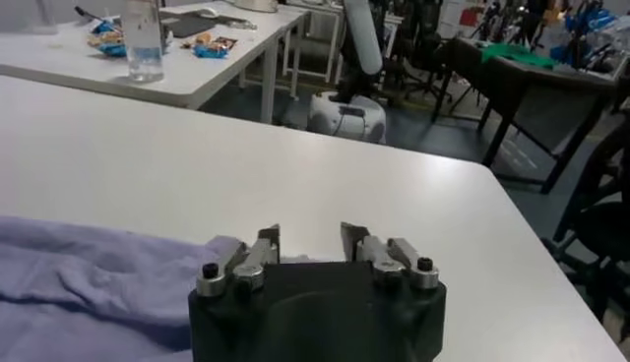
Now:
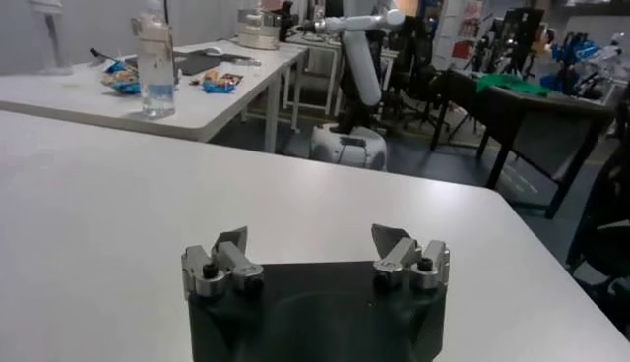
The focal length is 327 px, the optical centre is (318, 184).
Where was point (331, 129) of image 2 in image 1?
[330, 98]
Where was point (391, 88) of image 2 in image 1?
[394, 56]
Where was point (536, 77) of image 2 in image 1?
[546, 48]
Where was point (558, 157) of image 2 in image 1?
[558, 133]
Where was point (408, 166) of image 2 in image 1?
[407, 138]
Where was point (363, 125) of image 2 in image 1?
[363, 94]
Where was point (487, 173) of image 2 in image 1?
[486, 147]
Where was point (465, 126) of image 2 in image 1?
[467, 98]
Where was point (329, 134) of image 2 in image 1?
[328, 103]
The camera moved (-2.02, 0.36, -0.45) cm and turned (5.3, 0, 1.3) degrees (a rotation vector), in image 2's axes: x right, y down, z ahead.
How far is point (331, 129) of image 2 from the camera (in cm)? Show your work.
In image 1: (330, 98)
Lens distortion: small
Corrected for the turn = (330, 98) rotated by (-5.3, 0, -1.3) degrees = (328, 129)
Disparity in x = 328 − 331 = -3 px, too small to triangulate
Estimated depth ≈ 249.5 cm
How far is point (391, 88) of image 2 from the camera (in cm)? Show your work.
In image 1: (394, 56)
Lens distortion: small
Corrected for the turn = (394, 56) rotated by (-5.3, 0, -1.3) degrees = (389, 88)
Disparity in x = 389 − 391 = -2 px, too small to triangulate
Estimated depth ≈ 375.3 cm
